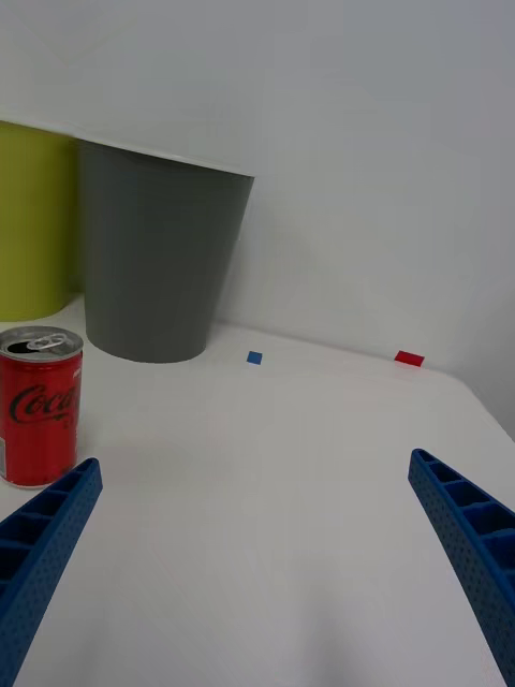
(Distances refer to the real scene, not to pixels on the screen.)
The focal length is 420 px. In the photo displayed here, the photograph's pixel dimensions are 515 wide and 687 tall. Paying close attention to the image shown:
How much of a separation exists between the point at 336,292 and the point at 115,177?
0.37 metres

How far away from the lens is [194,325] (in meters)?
0.51

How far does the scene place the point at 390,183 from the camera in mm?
582

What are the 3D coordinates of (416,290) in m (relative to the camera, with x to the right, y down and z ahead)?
(0.249, -0.086, 0.641)

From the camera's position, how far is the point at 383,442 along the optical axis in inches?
17.69

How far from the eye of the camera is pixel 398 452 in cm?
43.7

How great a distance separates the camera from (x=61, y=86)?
56.3 cm

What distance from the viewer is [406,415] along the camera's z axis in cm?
51.7

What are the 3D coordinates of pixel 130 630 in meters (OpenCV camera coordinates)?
(-0.065, 0.150, 0.219)

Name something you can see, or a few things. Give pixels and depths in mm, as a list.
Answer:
- gray bin (156, 257): 443 mm
- can (41, 405): 263 mm

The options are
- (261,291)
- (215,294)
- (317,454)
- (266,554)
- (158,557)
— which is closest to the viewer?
(158,557)

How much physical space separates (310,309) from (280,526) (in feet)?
1.35

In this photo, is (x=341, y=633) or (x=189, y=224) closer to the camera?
(x=341, y=633)

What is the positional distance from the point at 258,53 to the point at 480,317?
19.37 inches

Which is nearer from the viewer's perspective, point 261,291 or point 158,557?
point 158,557

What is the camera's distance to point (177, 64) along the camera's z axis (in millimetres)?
543

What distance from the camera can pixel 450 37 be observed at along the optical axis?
0.51 m

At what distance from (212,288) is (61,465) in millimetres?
274
